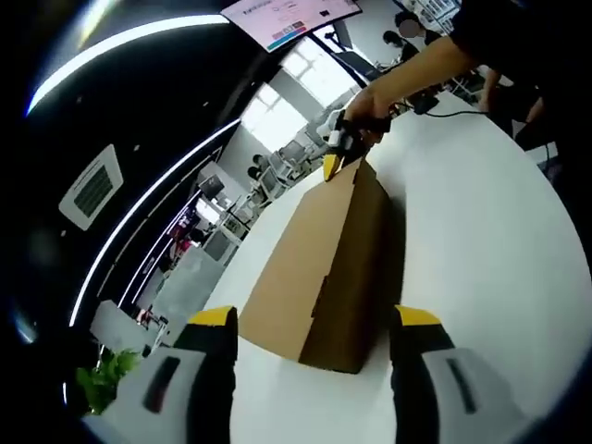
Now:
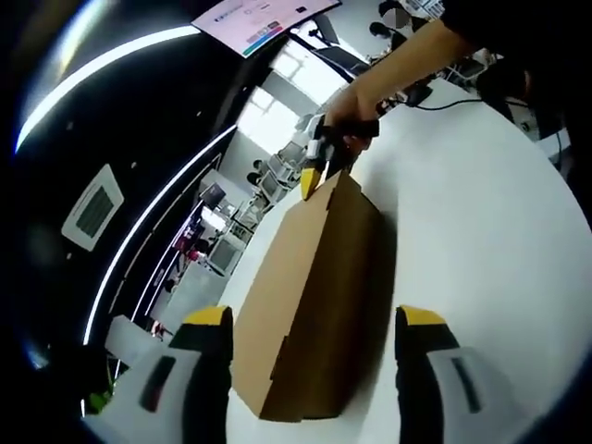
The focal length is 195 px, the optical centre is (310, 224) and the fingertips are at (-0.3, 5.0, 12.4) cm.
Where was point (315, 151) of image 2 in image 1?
[337, 140]
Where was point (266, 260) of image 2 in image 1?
[285, 236]
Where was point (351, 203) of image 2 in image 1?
[368, 185]
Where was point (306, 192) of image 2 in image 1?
[328, 175]
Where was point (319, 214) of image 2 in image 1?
[343, 191]
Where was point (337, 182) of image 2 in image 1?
[359, 165]
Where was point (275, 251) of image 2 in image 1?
[295, 226]
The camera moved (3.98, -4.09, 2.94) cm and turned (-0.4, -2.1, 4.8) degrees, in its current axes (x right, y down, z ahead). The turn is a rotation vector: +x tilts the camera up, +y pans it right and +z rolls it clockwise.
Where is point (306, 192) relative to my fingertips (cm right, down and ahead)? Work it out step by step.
Same point in image 1: (328, 175)
Lens distortion: small
With the camera's turn undone = (328, 175) rotated by (0.4, 2.1, -4.8) degrees = (331, 172)
Shift in x = 331 - 306 = 25 px
Pixels from centre = 331 - 310 = 21 px
Depth = (focal length · move right - pixels from centre · move ahead) / shift = (195 · 3.98 - 21 · 2.94) / 25 = (776.1 - 61.74) / 25 = 714.36 / 25 = 28.6 cm
Right of the camera = (x - centre x) · depth / focal length = (306 - 310) · 28.6 / 195 = -0.6 cm
Down from the camera = (y - centre y) · depth / focal length = (192 - 224) · 28.6 / 195 = -4.7 cm
Offset = (right, down, depth) - fingertips = (-0.6, -4.7, 28.6) - (-0.3, 5.0, 12.4) = (-0.3, -9.7, 16.2) cm
Between the fingers? no
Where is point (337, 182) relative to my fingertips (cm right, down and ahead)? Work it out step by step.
Same point in image 1: (359, 165)
Lens distortion: too large to triangulate
Depth ≈ 23.9 cm
Right of the camera = (x - centre x) · depth / focal length = (337 - 310) · 23.9 / 195 = 3.3 cm
Down from the camera = (y - centre y) · depth / focal length = (182 - 224) · 23.9 / 195 = -5.1 cm
Offset = (right, down, depth) - fingertips = (3.3, -5.1, 23.9) - (-0.3, 5.0, 12.4) = (3.6, -10.1, 11.5) cm
Between the fingers? no
